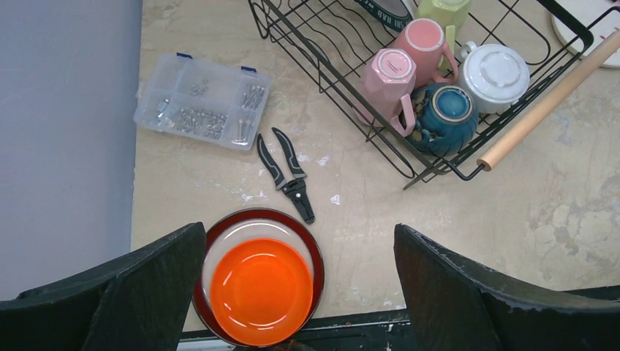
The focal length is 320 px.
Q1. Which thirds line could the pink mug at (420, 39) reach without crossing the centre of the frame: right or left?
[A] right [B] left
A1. A

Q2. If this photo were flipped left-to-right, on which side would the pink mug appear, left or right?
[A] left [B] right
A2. A

